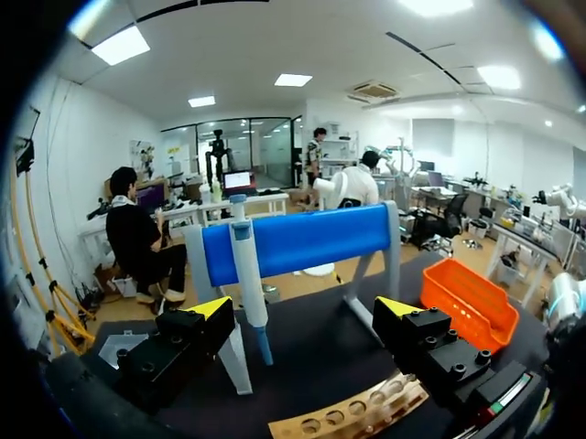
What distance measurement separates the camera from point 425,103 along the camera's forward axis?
300.4 cm

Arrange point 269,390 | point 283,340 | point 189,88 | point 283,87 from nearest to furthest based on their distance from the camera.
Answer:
point 269,390, point 283,340, point 189,88, point 283,87

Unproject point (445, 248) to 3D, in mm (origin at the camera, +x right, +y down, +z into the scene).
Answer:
(1905, 257, 2070)

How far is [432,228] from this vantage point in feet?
6.478

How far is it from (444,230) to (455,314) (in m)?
1.996

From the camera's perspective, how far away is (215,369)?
268 millimetres

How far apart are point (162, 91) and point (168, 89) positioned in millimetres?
168

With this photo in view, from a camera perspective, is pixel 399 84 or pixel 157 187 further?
pixel 399 84

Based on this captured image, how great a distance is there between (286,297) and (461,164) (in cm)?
530.1

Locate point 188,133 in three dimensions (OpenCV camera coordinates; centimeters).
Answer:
(-325.1, -274.4, 435.8)

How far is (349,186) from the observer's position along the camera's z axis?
211.0 centimetres

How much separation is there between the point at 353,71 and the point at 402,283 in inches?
134.14

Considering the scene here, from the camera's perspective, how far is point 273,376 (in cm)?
27.0

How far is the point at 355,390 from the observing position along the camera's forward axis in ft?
0.767

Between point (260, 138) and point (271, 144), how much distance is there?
1.294ft

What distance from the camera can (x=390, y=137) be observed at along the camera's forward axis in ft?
16.306

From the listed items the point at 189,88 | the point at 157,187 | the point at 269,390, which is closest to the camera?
the point at 269,390

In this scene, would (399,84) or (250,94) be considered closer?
(399,84)

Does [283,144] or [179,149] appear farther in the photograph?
[283,144]

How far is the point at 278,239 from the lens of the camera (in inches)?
8.90

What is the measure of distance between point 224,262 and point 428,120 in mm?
6424

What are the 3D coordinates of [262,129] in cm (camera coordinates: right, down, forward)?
(-117.8, -295.5, 514.2)

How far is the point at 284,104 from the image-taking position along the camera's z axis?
4627mm
